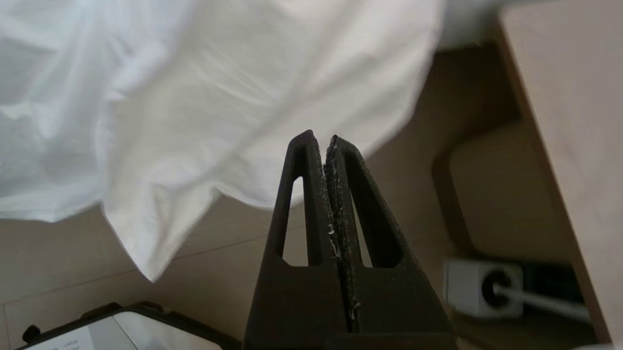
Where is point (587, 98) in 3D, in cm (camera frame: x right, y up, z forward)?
(32.2, 9.0, 46.4)

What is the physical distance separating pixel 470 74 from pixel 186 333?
2.787 ft

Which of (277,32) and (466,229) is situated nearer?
(277,32)

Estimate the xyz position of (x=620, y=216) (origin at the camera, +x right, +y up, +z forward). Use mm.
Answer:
(346, -46, 448)

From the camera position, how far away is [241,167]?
34.8cm

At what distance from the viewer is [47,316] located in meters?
0.792

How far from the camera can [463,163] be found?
853mm

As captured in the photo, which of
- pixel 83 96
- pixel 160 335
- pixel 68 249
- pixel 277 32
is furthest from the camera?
pixel 68 249

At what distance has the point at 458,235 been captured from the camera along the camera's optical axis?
0.940 m

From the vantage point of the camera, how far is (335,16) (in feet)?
0.861

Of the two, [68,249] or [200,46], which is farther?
[68,249]

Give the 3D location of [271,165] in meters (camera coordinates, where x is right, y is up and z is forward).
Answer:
(-0.036, 0.008, 0.345)

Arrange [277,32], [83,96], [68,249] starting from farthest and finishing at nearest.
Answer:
1. [68,249]
2. [83,96]
3. [277,32]

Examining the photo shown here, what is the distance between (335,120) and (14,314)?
0.838 metres

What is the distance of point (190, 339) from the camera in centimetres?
58.7

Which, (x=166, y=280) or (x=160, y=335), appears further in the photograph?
(x=166, y=280)

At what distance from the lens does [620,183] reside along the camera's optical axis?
0.452m

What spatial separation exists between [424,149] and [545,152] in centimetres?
49.9

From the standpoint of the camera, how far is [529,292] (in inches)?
32.91

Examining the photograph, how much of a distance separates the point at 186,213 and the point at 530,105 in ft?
1.315

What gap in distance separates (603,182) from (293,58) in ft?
1.296

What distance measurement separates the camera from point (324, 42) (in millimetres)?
272

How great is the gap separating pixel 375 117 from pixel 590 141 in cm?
27.9
